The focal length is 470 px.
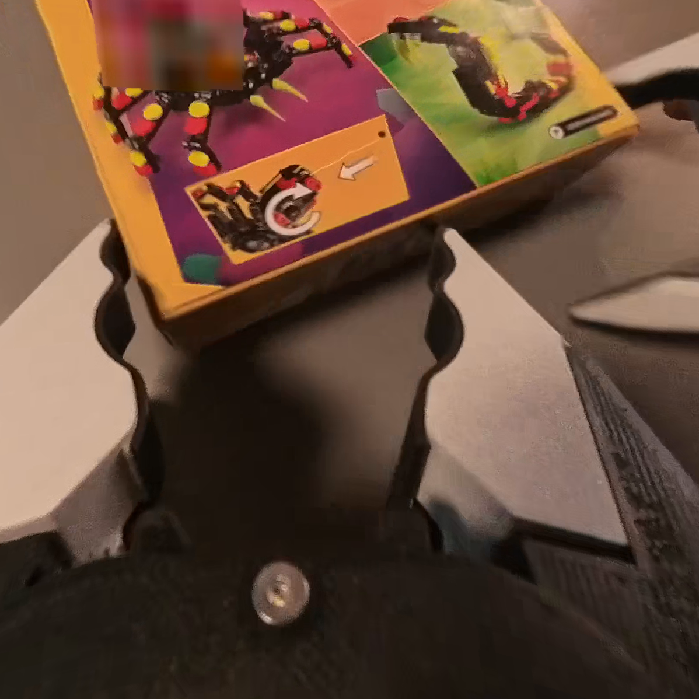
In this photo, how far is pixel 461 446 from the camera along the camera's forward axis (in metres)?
0.076

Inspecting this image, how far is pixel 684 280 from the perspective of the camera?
147mm

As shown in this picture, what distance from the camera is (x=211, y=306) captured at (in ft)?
0.378

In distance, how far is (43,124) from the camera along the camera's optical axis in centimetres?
15.1

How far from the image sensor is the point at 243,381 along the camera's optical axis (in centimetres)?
15.3

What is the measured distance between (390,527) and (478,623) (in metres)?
0.013

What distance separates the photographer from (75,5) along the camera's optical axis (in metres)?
0.116

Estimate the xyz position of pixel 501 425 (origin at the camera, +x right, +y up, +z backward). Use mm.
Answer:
(23, -10, -81)

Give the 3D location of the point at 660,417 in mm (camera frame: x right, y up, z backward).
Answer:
(103, -20, -183)

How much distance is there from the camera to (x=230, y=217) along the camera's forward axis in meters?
0.116

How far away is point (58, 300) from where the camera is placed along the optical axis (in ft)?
0.296

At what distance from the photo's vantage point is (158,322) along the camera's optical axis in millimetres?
113

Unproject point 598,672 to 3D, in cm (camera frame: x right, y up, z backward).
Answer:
(2.3, -2.9, -5.4)
